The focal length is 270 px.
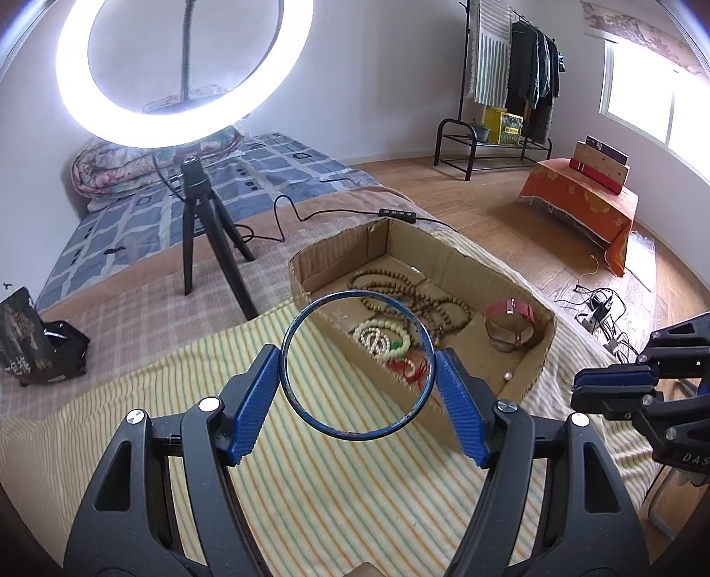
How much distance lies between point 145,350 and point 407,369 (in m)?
0.314

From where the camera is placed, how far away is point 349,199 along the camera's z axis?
558 mm

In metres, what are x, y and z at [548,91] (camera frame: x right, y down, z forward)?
(1.553, -1.519, 1.382)

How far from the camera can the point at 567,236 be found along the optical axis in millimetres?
1161

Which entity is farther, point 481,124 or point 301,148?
point 481,124

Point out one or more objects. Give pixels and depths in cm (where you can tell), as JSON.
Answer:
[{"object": "dark blue bangle", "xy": [310, 414]}, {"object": "black bag", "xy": [30, 350]}, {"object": "cardboard box", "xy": [447, 251], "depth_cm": 32.3}]

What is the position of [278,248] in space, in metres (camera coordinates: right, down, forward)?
(-0.124, -0.050, 0.423)

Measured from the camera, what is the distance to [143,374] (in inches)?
9.21

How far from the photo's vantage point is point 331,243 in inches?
12.94

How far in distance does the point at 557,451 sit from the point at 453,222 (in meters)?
1.239

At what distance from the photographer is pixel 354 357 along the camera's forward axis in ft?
0.804

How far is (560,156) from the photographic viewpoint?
6.735 feet

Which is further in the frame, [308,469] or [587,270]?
[587,270]

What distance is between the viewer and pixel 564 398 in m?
0.223

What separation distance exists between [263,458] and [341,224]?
38.4cm

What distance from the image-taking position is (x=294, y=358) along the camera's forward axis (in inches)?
10.65

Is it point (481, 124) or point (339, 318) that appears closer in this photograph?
point (339, 318)

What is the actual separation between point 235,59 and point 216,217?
1377mm
